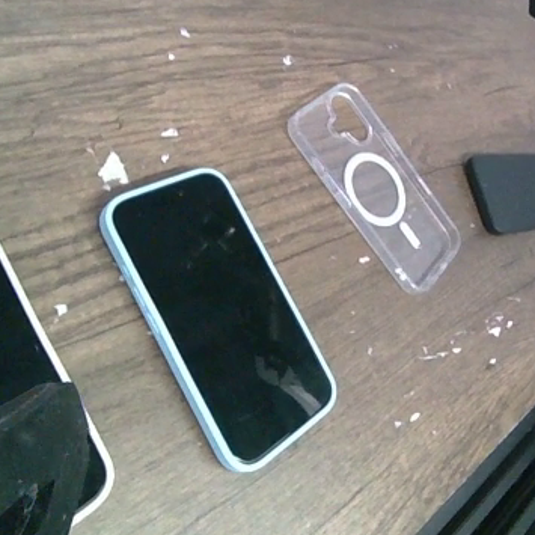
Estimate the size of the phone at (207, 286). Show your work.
Actual span ≈ 15.2 cm
Edge pixels: (154, 182), (289, 445)
Span in the image = √((289 − 154)² + (445 − 182)²) = 296 px
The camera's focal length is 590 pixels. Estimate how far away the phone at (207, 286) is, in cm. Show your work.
Depth = focal length × actual span ÷ span in the image = 590 × 15.2 ÷ 296 = 30.3 cm
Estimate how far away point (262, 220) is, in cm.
35.6
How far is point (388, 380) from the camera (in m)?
0.37
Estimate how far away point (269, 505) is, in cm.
29.4
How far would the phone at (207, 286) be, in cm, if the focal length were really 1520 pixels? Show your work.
Depth = focal length × actual span ÷ span in the image = 1520 × 15.2 ÷ 296 = 78.1 cm
